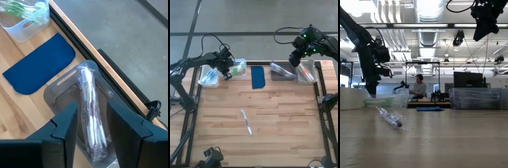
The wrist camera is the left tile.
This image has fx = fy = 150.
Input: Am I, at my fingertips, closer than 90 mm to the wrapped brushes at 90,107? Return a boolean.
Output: False
